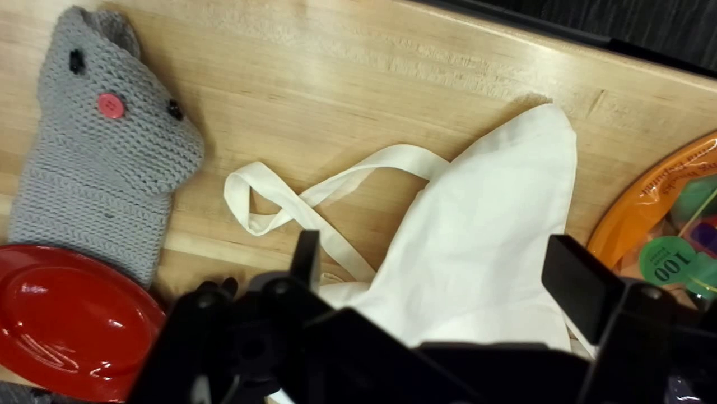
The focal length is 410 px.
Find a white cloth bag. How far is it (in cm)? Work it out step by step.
Position in the image: (456, 290)
Edge pixels: (237, 219), (564, 227)
Apparent span = √((564 - 237)² + (227 - 219)²) = 327 px
Physical span ≈ 30.1 cm
Distance from the camera = focal length × physical span / apparent span = 410 × 30.1 / 327 = 37.7 cm
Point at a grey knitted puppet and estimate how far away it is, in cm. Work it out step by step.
Position in the image: (118, 150)
Edge pixels: (39, 119), (194, 171)
Apparent span = √((194 - 39)² + (171 - 119)²) = 163 px
Physical span ≈ 13.5 cm
Distance from the camera = focal length × physical span / apparent span = 410 × 13.5 / 163 = 34.0 cm
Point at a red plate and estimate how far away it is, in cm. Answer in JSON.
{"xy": [80, 317], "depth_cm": 48.4}
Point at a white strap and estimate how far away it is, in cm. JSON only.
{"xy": [406, 157], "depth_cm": 35.8}
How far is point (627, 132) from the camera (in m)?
0.348
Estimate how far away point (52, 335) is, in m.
0.503
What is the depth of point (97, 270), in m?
0.432
